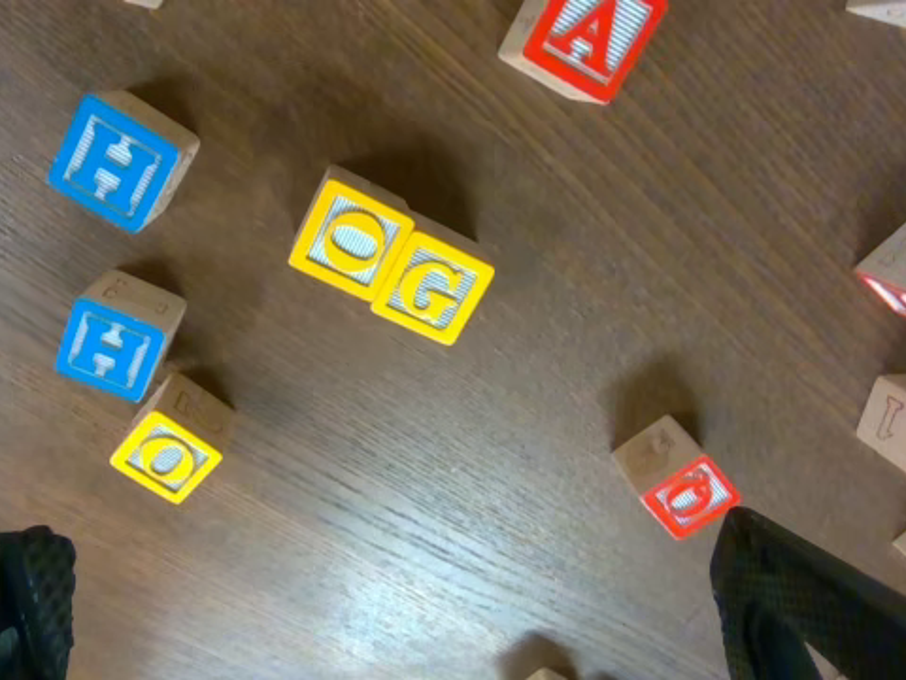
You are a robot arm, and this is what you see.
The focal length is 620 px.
### For a two-finger grasp, how wide is the yellow block at (438, 280)? A rough figure will do. Spell it out.
Three centimetres

### Tell me the distance from the viewpoint to the yellow block at (438, 280). A rough figure will do. Spell it out.
Twenty centimetres

